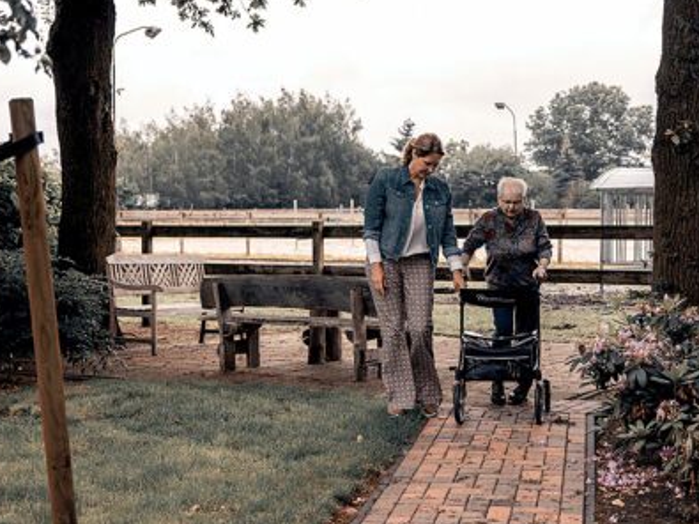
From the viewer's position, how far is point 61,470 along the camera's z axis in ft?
15.2

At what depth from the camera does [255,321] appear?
11196mm

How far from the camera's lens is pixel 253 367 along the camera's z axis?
11449 mm

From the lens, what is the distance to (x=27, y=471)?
7135mm

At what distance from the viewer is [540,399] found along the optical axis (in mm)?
8500

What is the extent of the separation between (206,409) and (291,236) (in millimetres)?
8039

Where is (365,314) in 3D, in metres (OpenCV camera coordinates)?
(0.13, 0.43, 10.60)

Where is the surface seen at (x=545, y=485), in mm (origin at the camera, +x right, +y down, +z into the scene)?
(1053, 1201, 6788)

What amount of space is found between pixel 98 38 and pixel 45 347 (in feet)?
31.7

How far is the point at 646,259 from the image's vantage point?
22.1 metres

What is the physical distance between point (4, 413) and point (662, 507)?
4.87 metres

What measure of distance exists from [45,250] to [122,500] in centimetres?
224

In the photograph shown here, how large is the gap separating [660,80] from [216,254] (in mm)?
33085

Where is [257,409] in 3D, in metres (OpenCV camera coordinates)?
(-0.65, 1.04, 9.05)

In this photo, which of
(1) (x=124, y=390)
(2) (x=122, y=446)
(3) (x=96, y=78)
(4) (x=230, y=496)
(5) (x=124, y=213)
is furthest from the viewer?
(5) (x=124, y=213)

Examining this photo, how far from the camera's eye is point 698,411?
6561mm

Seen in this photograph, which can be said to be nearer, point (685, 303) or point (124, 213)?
point (685, 303)

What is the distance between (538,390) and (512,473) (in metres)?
1.47

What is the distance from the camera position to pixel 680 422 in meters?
6.27

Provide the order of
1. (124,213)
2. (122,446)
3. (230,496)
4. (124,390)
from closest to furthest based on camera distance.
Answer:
(230,496) → (122,446) → (124,390) → (124,213)

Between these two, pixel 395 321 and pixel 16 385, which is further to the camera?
pixel 16 385

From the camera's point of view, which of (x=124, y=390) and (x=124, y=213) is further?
(x=124, y=213)

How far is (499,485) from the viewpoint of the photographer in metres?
6.78
